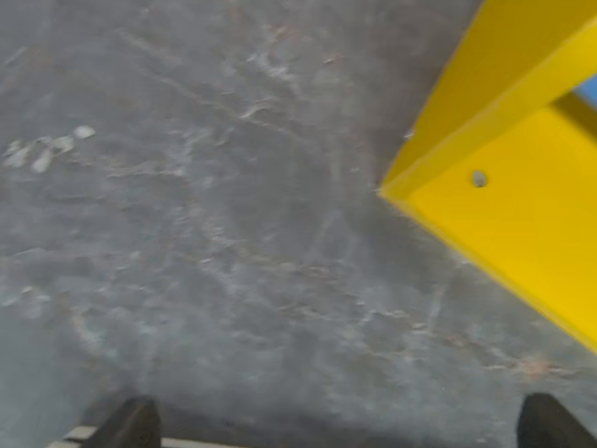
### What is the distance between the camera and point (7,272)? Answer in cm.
Estimated at 20.8 centimeters.

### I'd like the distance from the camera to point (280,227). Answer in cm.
23.3 centimeters or so.

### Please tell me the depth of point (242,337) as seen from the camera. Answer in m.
0.221 meters, roughly.

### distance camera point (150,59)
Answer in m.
Depth: 0.236 meters.

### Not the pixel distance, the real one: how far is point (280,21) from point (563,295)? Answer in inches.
approx 8.4 inches

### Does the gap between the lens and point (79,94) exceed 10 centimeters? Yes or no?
yes

